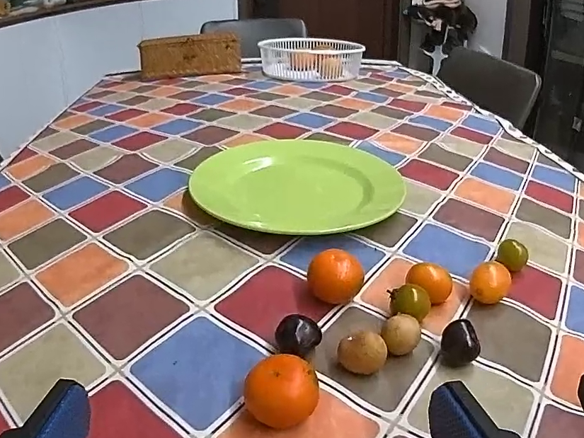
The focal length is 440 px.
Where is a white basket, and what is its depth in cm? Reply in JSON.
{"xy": [311, 56], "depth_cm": 87.0}
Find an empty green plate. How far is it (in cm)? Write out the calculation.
Pixel: (296, 186)
Endpoints: (187, 187), (405, 187)
Size in the image = 405 − 187 = 218 px
Real size ≈ 21.9 cm
Distance from the camera = focal length × real size / size in the image = 440 × 21.9 / 218 = 44.2 cm
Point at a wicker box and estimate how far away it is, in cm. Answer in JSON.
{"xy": [188, 56], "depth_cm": 98.1}
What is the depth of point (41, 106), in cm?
164.3
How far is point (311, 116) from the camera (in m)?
0.684
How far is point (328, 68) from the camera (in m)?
0.888
